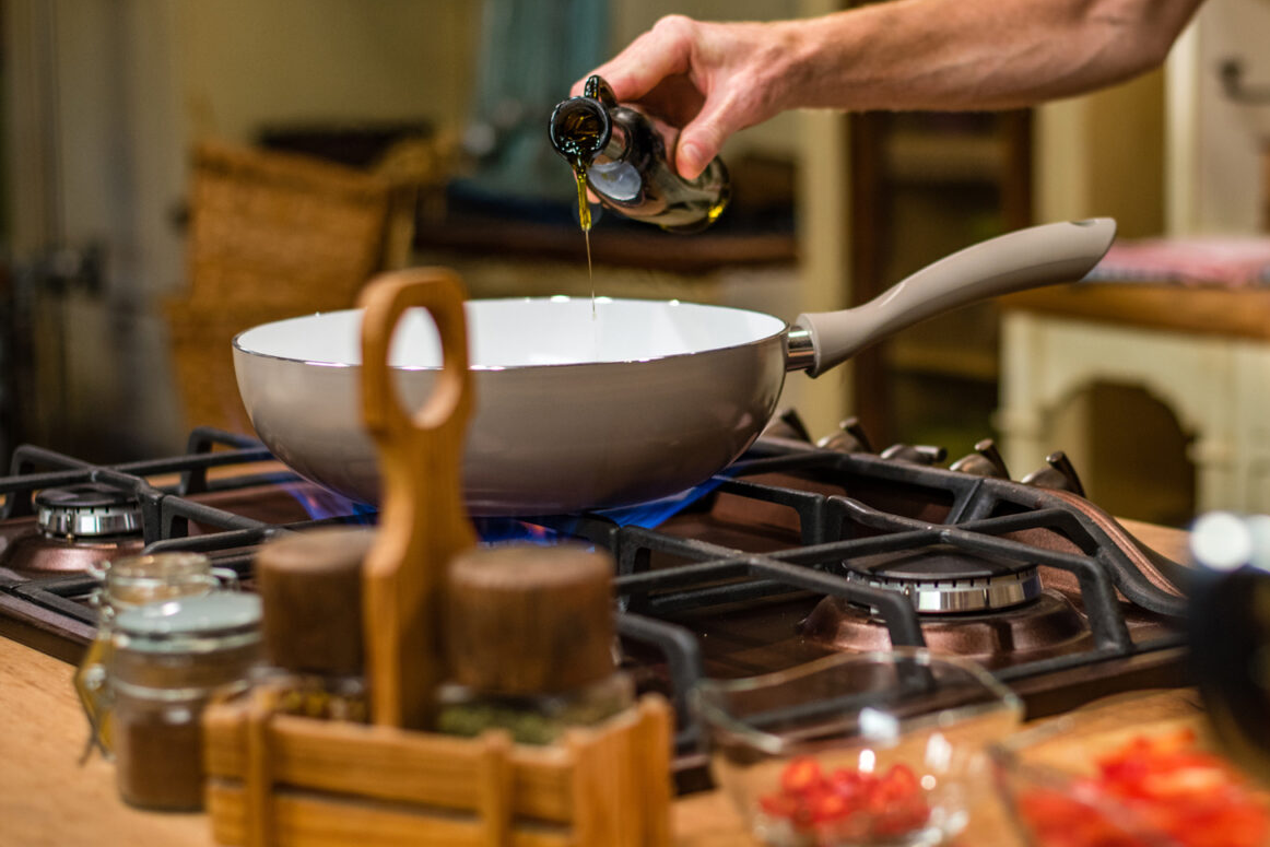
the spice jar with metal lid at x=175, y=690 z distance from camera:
1.00 metres
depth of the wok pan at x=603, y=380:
1.20 metres
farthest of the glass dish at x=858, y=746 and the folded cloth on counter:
the folded cloth on counter
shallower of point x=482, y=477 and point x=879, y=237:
point x=482, y=477
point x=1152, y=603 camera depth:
1.20 metres
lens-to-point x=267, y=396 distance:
1.25 metres
